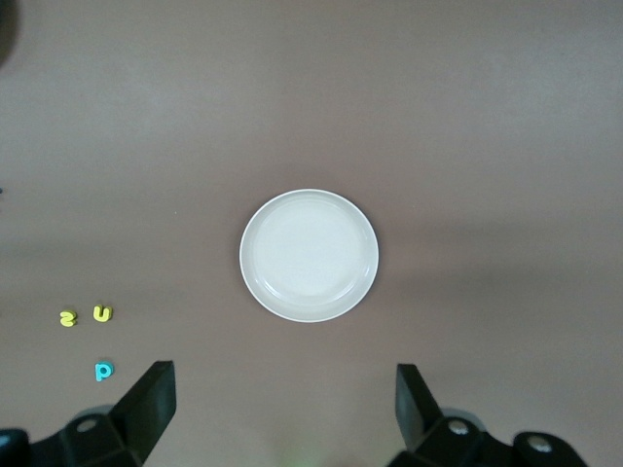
**From this vantage point, how far off is the beige plate at <309, 256>?**
around 561 mm

**How far would I have to move to get from the point at <185, 269> to the beige plate at <309, 256> in a straight line?**
around 189 mm

**Depth-wise, the point at <348, 349> or the point at <367, 75>: which comes first?**
the point at <367, 75>

**If I'm looking through this camera, how far away is the point at <198, 322>?**
around 591 mm

**How far back from the lens is the point at <185, 269>?**
around 570 mm

**what is distance of the point at <225, 404> to the camera**
around 628 mm

